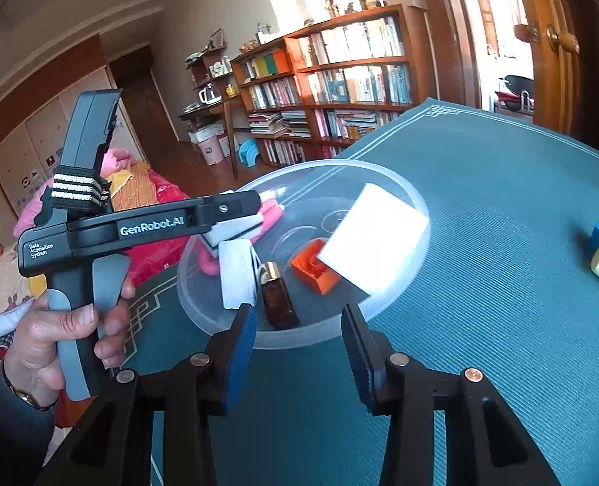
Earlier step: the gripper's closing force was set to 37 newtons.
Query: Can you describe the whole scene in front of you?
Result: A clear round bowl holding several small items, including an orange object, a dark bottle and a white square object, sits on a table with a blue-green cover. A hand on the left holds a black and grey gripper device, and two dark gripper fingers reach in from the bottom. Behind the table are a wooden bookcase full of books and a partly open wooden door.
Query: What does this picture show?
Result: It shows a hand-held gripper device beside a clear bowl of small items on a covered table, in a room with a bookcase.
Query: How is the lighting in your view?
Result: The scene is brightly lit, with sunlight falling on parts of the room.
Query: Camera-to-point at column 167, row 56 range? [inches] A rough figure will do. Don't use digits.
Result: One hundred seventeen inches
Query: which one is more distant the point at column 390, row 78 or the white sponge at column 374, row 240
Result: The point at column 390, row 78
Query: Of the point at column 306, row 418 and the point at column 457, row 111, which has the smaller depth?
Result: The point at column 306, row 418
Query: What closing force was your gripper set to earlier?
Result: 37 newtons
